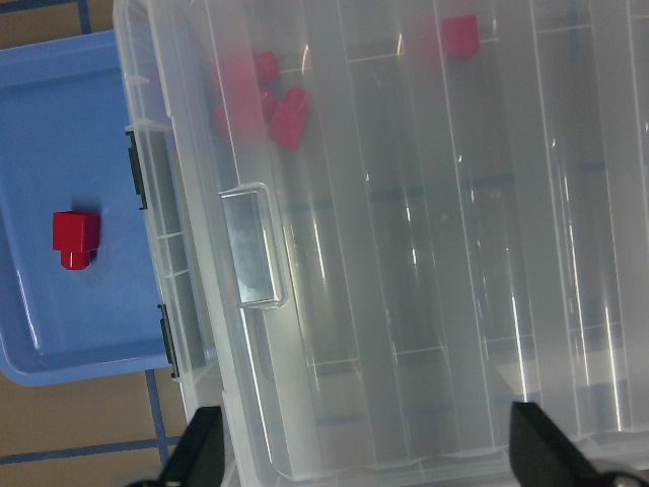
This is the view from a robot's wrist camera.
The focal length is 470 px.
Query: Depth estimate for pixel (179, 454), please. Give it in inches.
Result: About 4.5 in
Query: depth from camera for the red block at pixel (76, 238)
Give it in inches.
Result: About 18.2 in
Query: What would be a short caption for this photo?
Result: Red blocks in two containers
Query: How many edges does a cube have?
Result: Twelve edges
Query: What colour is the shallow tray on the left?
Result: The tray is blue.
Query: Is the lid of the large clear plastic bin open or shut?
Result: It looks shut
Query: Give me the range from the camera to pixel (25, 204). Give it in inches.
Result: About 19.1 in
